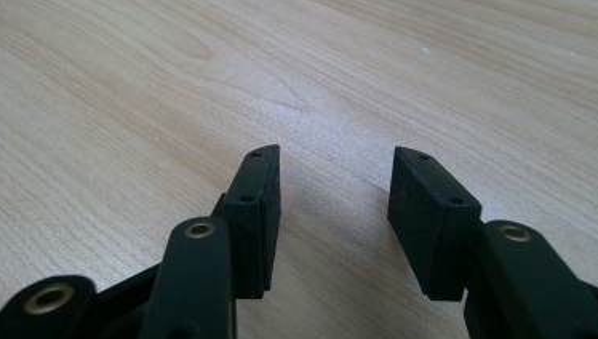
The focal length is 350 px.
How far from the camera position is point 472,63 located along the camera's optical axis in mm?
129

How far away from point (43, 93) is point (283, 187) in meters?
0.106

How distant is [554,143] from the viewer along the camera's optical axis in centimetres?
11.4

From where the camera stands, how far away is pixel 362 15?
143 mm

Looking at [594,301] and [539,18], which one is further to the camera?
[539,18]

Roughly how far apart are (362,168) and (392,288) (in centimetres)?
3.8

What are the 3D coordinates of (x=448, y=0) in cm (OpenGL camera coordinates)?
(6.3, 7.1, -14.3)

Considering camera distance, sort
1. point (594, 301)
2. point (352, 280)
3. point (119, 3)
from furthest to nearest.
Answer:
point (119, 3) > point (352, 280) > point (594, 301)

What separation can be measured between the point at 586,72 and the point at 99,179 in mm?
179

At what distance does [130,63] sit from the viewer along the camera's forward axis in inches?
5.61

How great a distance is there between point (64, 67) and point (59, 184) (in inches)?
2.12

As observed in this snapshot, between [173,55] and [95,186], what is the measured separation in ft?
0.196

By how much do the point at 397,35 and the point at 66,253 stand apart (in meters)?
0.141

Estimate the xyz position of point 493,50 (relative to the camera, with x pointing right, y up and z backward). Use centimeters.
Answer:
(7.5, 4.6, -13.1)

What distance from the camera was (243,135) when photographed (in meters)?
0.124

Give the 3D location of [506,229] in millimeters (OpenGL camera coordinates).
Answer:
(41, -12, -68)

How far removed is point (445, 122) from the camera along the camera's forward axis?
120 millimetres

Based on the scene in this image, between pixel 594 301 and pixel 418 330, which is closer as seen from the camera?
pixel 594 301

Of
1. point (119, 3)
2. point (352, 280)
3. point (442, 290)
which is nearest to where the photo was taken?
point (442, 290)

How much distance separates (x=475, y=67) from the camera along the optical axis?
0.128 metres

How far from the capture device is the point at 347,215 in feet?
0.359

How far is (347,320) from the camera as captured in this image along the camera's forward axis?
97 millimetres

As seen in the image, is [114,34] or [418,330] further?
[114,34]
